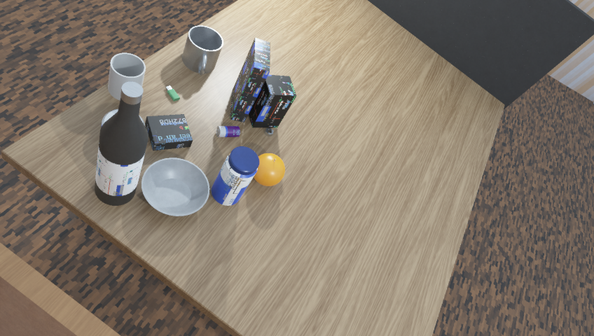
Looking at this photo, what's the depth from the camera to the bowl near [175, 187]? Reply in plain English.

Depth: 93.1 cm.

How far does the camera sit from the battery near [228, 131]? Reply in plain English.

That's 104.0 cm.

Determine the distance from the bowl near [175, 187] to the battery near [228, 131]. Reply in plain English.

Roughly 19.0 cm.

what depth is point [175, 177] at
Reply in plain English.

Around 94.1 cm.

